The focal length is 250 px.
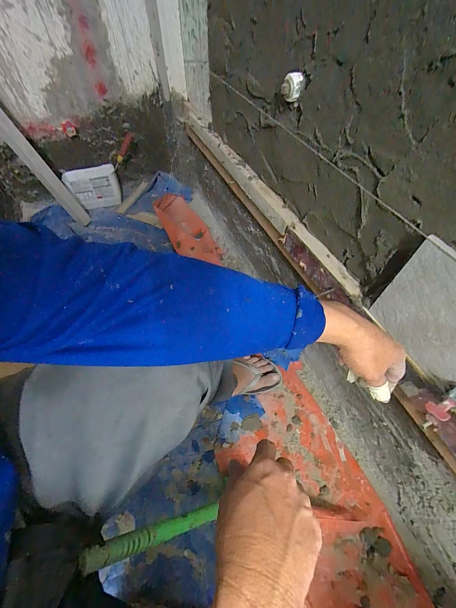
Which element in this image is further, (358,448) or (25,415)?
(358,448)

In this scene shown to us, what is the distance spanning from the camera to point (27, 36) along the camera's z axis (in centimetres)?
81.2

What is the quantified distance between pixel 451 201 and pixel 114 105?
1.248m

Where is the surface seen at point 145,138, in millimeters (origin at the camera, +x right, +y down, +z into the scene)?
(-376, -757, 1169)

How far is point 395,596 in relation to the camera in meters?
0.493

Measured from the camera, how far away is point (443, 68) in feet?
0.800

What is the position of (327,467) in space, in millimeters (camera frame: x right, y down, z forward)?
(239, 391, 611)

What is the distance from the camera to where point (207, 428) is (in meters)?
0.668

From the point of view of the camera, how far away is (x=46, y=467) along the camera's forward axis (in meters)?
0.271

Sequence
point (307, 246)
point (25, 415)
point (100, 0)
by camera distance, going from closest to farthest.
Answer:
1. point (25, 415)
2. point (307, 246)
3. point (100, 0)

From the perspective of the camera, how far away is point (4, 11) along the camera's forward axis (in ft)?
2.504

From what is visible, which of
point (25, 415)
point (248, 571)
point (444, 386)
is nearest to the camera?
point (248, 571)

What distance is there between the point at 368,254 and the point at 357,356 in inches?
7.16

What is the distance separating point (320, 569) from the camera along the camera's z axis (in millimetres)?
516

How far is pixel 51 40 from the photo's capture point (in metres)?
0.837

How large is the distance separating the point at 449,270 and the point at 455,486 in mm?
368

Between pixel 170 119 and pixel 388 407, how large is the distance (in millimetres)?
1224

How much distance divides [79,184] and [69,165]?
8.0cm

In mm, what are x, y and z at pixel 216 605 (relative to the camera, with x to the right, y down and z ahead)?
(-7, 192, 162)

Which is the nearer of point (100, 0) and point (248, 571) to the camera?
point (248, 571)

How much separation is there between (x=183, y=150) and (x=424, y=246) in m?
1.095

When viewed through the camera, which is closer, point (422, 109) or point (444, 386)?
point (422, 109)

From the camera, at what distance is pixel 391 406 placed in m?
0.478
